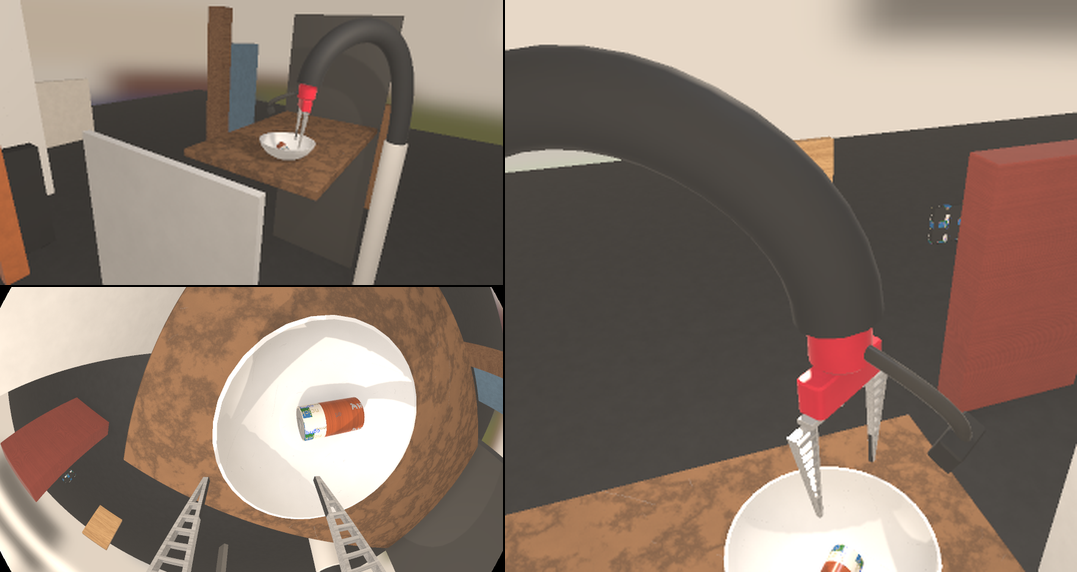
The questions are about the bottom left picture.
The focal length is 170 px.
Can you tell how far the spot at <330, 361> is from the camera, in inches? 5.5 inches
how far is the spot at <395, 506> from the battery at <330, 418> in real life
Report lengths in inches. 13.2 inches
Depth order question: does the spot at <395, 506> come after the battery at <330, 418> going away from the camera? Yes
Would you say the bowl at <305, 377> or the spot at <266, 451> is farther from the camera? The spot at <266, 451>
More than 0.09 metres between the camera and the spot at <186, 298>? Yes
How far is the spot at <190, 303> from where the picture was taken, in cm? 12.7 centimetres
